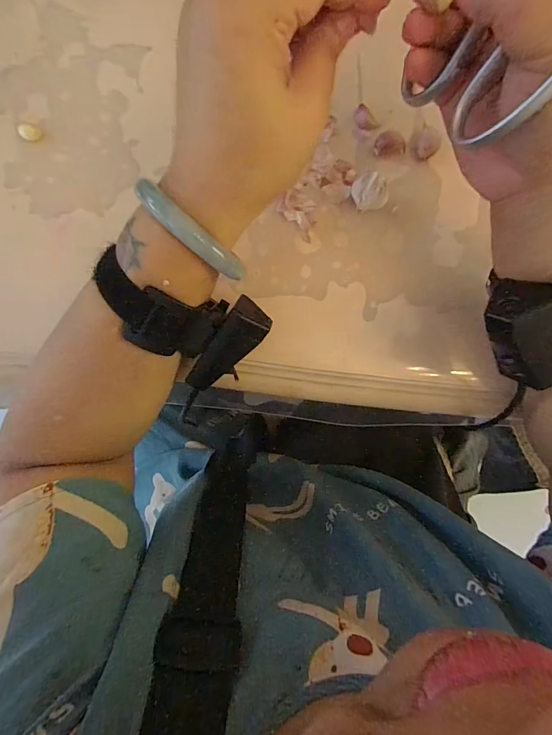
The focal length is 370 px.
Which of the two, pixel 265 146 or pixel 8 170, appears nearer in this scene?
pixel 265 146

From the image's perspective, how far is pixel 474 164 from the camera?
20.7 centimetres

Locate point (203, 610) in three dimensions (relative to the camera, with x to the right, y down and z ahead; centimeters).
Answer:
(-4.6, 15.5, 23.4)

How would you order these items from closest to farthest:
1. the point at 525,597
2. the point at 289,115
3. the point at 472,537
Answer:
1. the point at 289,115
2. the point at 525,597
3. the point at 472,537

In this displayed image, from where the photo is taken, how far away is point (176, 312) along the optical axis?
0.709 ft

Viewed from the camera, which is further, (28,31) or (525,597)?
(28,31)

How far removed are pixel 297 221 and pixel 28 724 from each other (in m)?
0.320

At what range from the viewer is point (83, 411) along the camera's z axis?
23.2 centimetres

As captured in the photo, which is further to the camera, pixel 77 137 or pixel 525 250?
pixel 77 137

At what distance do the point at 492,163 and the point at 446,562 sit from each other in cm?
26.7

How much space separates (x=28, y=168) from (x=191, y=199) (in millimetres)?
206

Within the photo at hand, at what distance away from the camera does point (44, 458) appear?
0.794 ft

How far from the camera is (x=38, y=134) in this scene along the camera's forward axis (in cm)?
29.3

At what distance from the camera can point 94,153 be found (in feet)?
0.966

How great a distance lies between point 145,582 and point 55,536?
0.206 ft

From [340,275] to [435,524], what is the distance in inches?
8.74

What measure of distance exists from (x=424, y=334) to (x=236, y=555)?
0.231 metres

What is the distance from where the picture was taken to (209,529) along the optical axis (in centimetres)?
31.6

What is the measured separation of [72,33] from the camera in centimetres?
29.9

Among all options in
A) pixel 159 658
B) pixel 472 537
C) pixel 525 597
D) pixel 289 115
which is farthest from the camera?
pixel 472 537

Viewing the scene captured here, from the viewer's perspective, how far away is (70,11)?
300 millimetres

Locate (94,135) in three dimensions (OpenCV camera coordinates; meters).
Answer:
(-0.146, -0.187, 0.295)

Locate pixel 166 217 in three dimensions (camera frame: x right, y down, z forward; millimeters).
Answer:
(-54, -75, 182)
